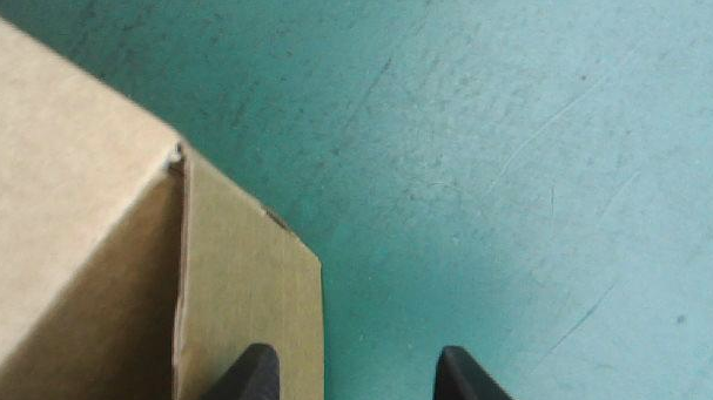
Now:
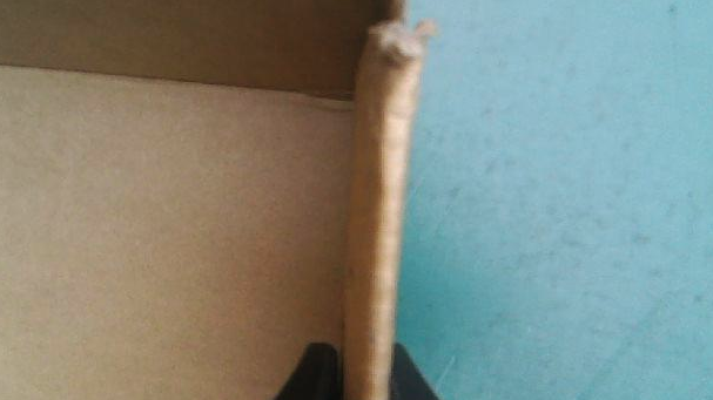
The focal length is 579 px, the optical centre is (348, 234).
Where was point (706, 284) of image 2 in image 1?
out of view
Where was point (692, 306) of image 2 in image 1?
out of view
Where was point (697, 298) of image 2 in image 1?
out of view
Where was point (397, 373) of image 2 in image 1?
on the gripper
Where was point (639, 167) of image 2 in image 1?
out of view
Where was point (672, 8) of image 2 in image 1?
out of view
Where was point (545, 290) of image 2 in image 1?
out of view
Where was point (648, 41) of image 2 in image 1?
out of view
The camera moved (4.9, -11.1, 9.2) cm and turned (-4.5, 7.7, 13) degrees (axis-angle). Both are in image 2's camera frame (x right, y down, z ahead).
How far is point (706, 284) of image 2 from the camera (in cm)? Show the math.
Match in image 1: out of view, so can't triangulate
Estimated depth ≈ 17.4 cm
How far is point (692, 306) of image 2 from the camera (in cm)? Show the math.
Match in image 1: out of view, so can't triangulate
Estimated depth ≈ 17.5 cm
